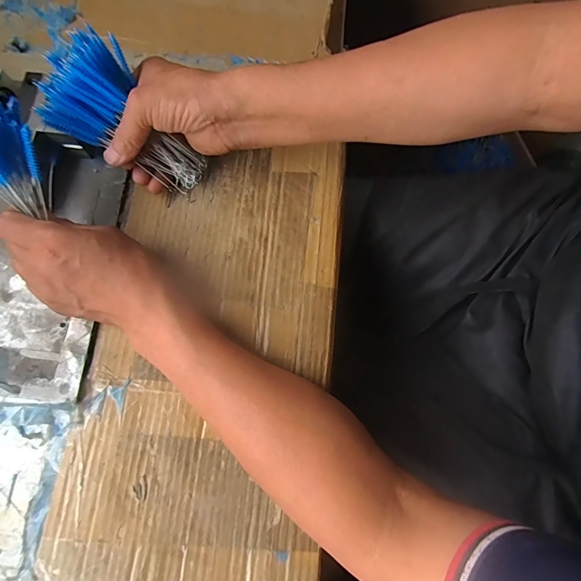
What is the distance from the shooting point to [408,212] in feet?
1.417

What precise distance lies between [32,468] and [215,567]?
0.568ft

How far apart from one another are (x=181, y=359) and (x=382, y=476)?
16.8cm

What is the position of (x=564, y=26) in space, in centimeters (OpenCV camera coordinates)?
(17.2, -16.5, 23.9)

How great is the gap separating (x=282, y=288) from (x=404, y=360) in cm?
19.5

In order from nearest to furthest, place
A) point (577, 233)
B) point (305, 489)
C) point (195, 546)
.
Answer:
point (305, 489), point (195, 546), point (577, 233)

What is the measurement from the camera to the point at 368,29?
0.726 meters

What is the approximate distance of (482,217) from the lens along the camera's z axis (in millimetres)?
418

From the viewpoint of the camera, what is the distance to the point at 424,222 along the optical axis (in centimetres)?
43.2

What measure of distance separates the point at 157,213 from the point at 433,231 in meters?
0.298

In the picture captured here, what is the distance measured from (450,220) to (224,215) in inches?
9.71

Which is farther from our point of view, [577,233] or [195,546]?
[577,233]

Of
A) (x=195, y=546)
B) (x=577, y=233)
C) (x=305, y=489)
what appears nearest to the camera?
(x=305, y=489)

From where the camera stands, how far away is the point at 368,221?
44.8 centimetres

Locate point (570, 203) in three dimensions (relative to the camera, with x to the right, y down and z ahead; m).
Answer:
(0.300, -0.093, 0.409)

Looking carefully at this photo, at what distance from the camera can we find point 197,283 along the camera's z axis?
0.352m

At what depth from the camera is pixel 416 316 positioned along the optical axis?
1.513 feet

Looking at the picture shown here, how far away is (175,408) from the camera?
1.079 ft

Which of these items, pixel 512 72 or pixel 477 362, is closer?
pixel 512 72

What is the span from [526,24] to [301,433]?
12.35 inches

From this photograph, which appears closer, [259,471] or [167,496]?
[259,471]

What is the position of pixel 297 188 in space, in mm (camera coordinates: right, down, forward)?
(7, -103, 387)

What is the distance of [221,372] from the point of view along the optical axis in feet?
0.939
